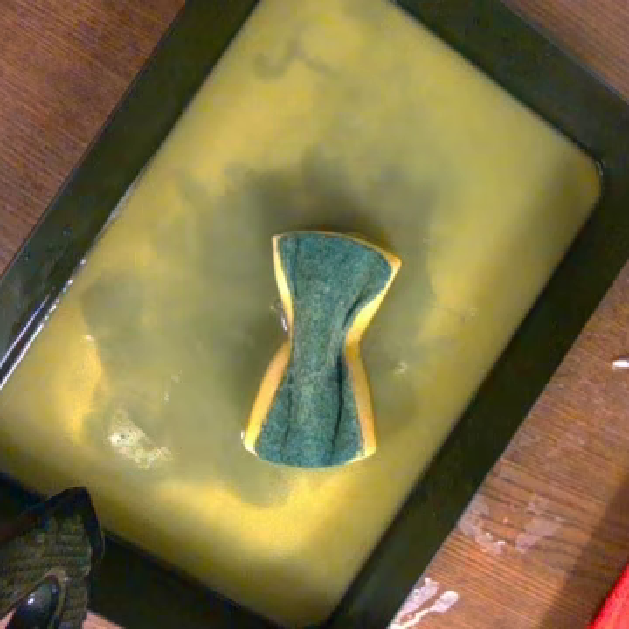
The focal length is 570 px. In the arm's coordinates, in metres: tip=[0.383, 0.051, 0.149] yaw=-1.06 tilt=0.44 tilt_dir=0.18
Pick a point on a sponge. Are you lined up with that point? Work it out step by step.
Sponge: at (308, 430)
Spot straight below the gripper: (330, 388)
Offset right in the image: about -0.008 m
Offset up in the image: about -0.016 m
Image right, in the arm's axes = (cos(yaw), sin(yaw)) = (cos(-1.06), sin(-1.06)) = (0.489, -0.872)
Image up, in the arm's axes = (-sin(yaw), cos(yaw)) = (0.872, 0.489)
Move = offset right * image right + offset up * image up = -0.008 * (0.489, -0.872) + (-0.016) * (0.872, 0.489) = (-0.018, -0.001) m
New position = tip + move = (0.383, 0.051) + (-0.018, -0.001) = (0.365, 0.050) m
Length of the move = sqrt((-0.018)^2 + (-0.001)^2) = 0.018 m
Lined up (within 0.02 m)? 0.018 < 0.02, so yes
